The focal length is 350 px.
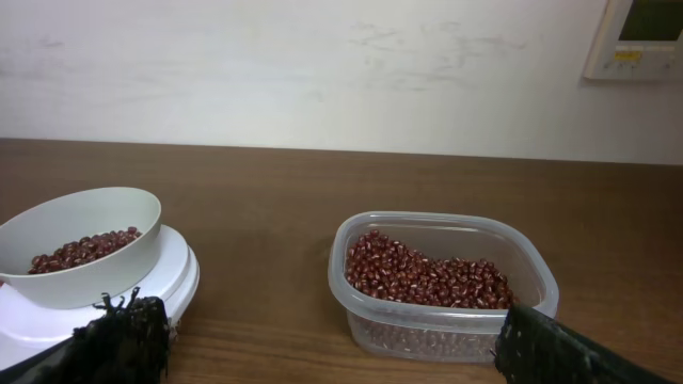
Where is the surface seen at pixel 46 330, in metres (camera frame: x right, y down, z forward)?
(-0.212, 0.101, 0.249)

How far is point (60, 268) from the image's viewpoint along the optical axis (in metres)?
0.278

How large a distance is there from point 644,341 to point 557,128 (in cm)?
39.1

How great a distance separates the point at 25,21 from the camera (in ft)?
1.858

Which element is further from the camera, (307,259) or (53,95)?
(53,95)

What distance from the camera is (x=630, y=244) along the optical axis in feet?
1.317

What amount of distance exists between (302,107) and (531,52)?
372 mm

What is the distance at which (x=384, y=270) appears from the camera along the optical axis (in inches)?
11.27

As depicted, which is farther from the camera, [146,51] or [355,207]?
[146,51]

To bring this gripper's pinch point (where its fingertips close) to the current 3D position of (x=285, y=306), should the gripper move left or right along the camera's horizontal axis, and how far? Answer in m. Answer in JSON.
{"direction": "left", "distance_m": 0.048}

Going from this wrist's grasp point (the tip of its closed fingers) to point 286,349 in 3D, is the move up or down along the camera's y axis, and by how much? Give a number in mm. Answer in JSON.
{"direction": "down", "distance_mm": 93}

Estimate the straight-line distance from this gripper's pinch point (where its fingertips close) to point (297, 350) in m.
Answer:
0.208

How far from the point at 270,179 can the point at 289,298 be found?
0.245 metres

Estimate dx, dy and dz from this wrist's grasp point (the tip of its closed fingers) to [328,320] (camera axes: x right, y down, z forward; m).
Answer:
(-0.009, 0.078, 0.209)

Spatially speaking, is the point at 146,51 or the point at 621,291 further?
the point at 146,51

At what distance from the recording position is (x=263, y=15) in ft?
1.752

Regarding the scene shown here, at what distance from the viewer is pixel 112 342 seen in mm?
74

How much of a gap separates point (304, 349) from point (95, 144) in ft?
1.986

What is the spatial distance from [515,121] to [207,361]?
22.32 inches

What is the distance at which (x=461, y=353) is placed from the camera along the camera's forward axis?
253mm

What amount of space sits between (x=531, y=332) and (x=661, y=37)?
63.9cm

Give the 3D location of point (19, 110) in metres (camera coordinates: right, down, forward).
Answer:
(-0.597, -0.152, 0.643)

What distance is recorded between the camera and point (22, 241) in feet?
0.929

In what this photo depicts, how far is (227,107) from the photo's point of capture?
1.997 feet

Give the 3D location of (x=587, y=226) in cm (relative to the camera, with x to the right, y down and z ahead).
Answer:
(31.4, 4.4, 43.3)

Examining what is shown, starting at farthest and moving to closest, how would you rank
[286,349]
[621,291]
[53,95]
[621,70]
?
[53,95] > [621,70] > [621,291] > [286,349]

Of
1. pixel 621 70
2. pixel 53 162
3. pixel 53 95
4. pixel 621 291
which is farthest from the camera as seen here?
pixel 53 95
